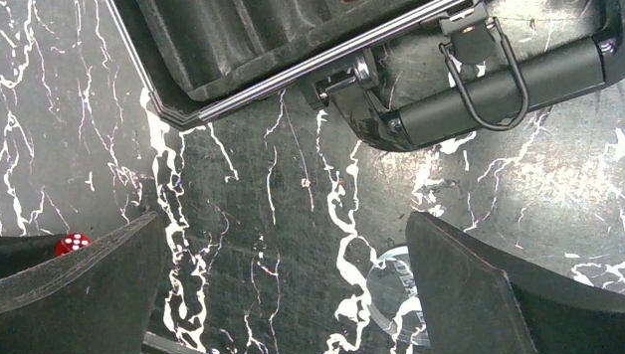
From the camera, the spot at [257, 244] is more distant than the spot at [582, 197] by 76 millimetres.
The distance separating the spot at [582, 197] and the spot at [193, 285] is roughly 264 millimetres.
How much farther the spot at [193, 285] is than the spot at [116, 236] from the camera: 218 millimetres.
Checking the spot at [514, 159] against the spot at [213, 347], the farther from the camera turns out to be the spot at [213, 347].
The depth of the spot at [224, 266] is 316 millimetres.
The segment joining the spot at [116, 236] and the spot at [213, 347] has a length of 263 millimetres.
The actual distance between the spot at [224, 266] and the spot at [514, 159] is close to 205 millimetres.
